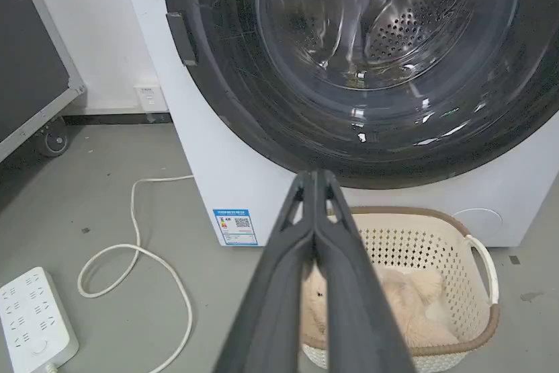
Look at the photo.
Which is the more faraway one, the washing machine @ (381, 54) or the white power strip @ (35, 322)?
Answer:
I'd go with the white power strip.
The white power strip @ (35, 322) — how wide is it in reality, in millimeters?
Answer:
Just about 108 mm.
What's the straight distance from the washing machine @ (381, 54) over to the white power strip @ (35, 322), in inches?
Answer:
It's about 30.4 in.
